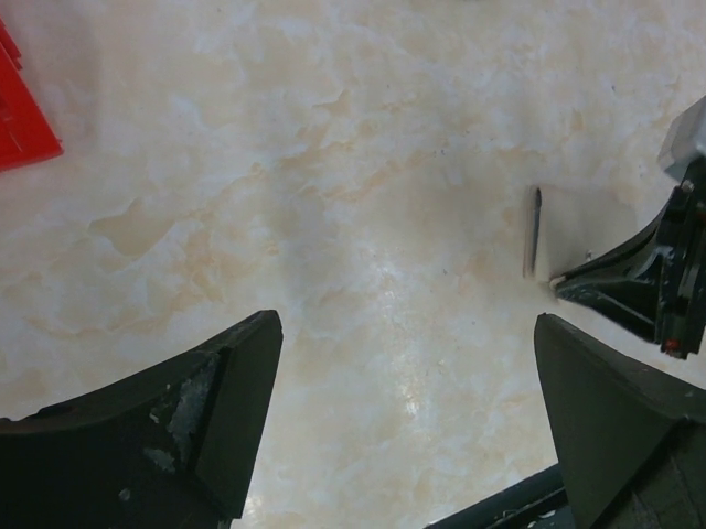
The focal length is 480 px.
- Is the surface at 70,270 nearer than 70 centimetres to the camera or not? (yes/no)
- Yes.
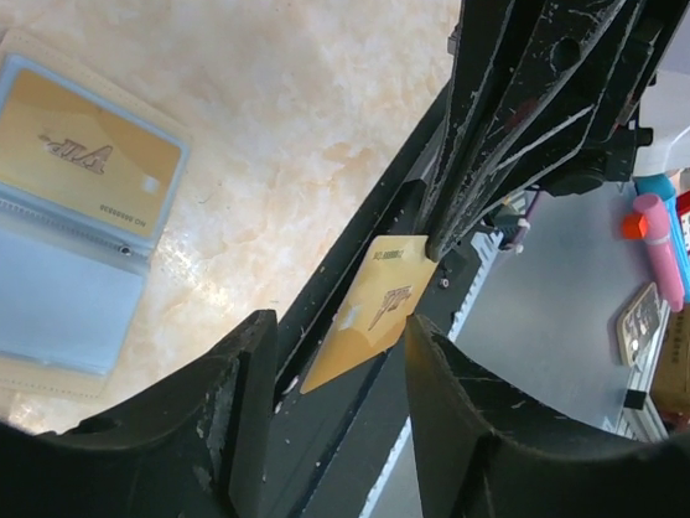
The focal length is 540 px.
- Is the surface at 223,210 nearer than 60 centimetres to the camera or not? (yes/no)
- Yes.
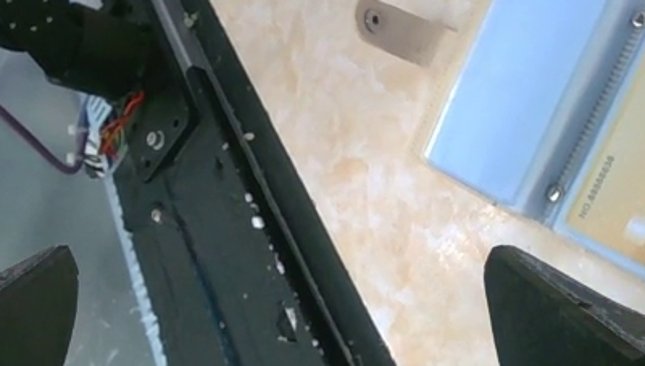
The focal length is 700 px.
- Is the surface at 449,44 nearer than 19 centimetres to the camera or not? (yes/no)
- No.
